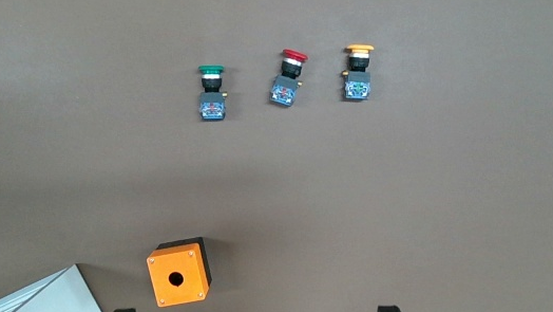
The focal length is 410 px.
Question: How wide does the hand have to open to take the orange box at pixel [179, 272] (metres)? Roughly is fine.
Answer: 0.08 m.

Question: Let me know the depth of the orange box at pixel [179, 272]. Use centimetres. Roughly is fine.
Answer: 59 cm.

